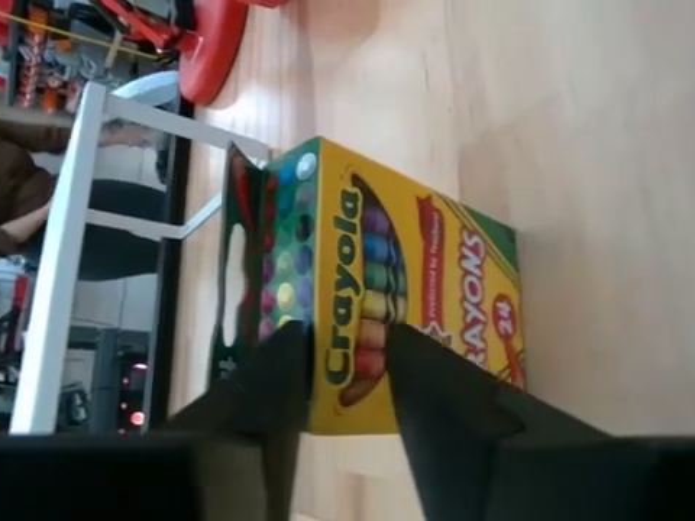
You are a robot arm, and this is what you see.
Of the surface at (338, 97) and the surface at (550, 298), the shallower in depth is the surface at (550, 298).
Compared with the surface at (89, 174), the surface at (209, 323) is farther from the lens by 14.3 cm.
